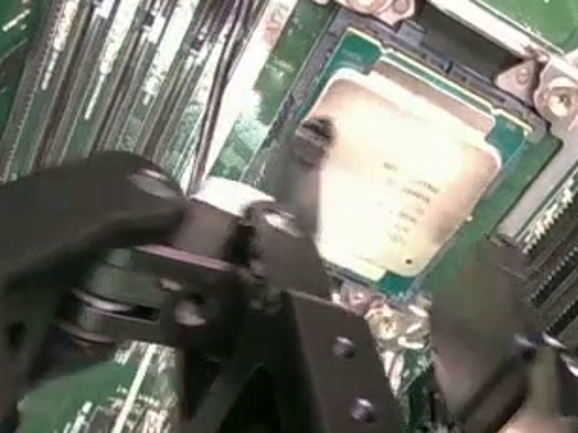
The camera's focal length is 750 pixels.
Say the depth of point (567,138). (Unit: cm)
16.1 cm

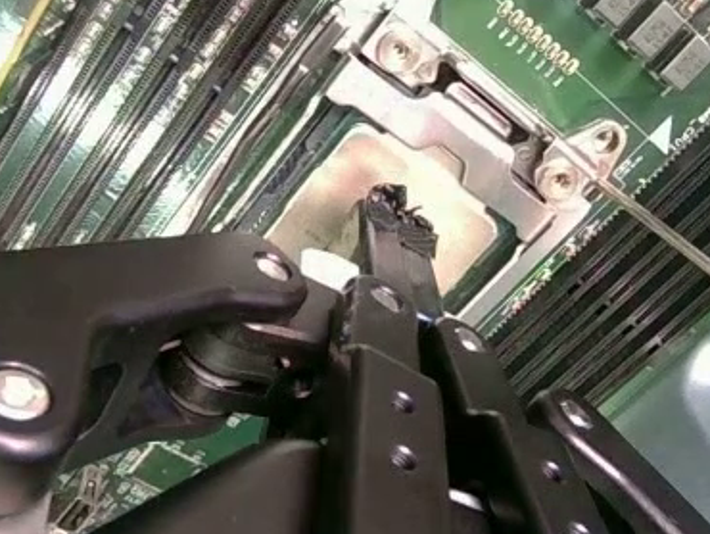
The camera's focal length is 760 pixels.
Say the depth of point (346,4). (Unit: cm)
14.9 cm

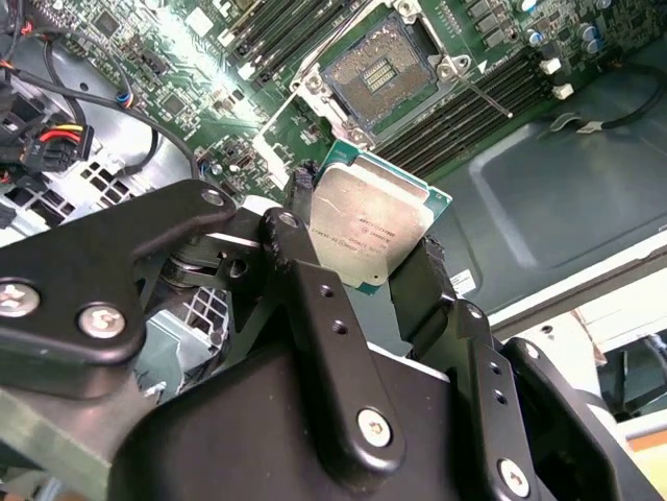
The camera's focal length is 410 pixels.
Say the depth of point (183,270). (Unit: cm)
10.3 cm

